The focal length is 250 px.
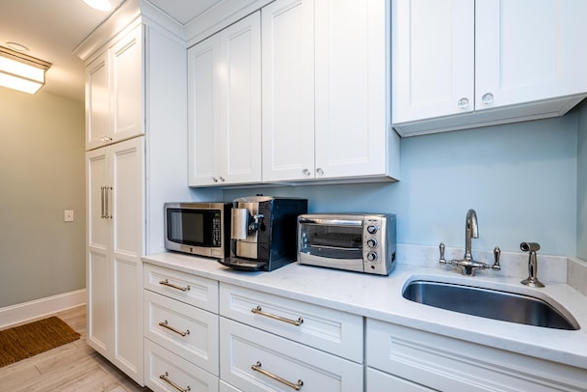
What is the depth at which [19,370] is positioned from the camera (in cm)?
185

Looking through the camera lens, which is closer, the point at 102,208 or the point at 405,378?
the point at 405,378

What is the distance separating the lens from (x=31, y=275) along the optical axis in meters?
2.68

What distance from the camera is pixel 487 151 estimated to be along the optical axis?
3.90 ft

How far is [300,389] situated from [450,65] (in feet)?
4.64

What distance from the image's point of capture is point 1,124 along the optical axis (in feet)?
8.32

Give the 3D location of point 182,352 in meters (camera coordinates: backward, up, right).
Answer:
(-1.37, -0.85, -0.60)

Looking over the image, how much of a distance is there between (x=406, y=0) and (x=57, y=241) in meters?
3.88

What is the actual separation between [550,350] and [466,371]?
20 centimetres

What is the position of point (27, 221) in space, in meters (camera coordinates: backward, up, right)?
(-2.68, -0.27, -2.80)

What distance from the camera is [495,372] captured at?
650mm

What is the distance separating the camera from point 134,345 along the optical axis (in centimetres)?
163

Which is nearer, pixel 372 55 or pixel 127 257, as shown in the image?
pixel 372 55

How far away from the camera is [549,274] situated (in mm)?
1046

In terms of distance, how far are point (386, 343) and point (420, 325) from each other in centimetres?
13

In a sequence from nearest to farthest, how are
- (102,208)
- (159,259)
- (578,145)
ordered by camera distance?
(578,145) < (159,259) < (102,208)

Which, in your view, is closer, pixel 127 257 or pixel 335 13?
pixel 335 13

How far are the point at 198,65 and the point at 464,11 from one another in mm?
1583

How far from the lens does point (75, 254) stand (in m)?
3.01

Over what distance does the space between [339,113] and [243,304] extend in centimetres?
100

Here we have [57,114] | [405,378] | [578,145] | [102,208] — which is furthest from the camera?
[57,114]

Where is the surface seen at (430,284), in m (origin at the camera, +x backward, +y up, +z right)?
(-1.16, -0.41, 0.63)

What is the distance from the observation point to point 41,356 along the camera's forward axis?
2003 millimetres
